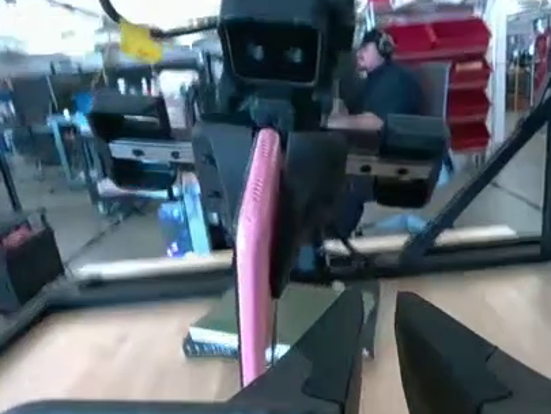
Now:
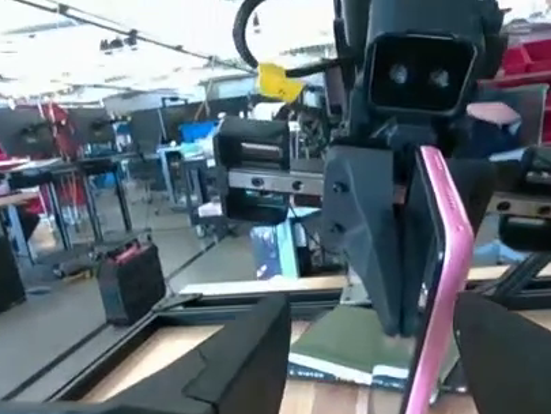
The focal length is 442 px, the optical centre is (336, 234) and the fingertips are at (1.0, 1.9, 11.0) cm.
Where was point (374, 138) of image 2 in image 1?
[241, 110]
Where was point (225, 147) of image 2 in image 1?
[102, 119]
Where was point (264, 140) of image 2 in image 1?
[142, 113]
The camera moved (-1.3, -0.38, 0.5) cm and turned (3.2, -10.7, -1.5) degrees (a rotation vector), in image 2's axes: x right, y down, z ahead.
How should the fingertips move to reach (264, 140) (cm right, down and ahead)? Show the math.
In image 1: (142, 113)
Lens distortion: small
Without the rotation = (142, 113) rotated by (-3.2, 10.7, 1.5) degrees = (238, 142)
Shift in x = 238 - 264 = -26 px
Pixels from centre = 238 - 336 = -98 px
Depth = (focal length * move right - pixels from centre * move ahead) / shift = (442 * (-1.3) - (-98) * 0.5) / (-26) = (-574.6 - (-49)) / (-26) = -525.6 / (-26) = 20.2 cm
Right of the camera = (x - centre x) * depth / focal length = (264 - 336) * 20.2 / 442 = -3.3 cm
Down from the camera = (y - centre y) * depth / focal length = (140 - 234) * 20.2 / 442 = -4.3 cm
From the fingertips = (right, down, depth) - fingertips = (-3.3, -4.3, 20.2) - (1.0, 1.9, 11.0) = (-4.3, -6.2, 9.2) cm
Would the fingertips close on that exact spot? no
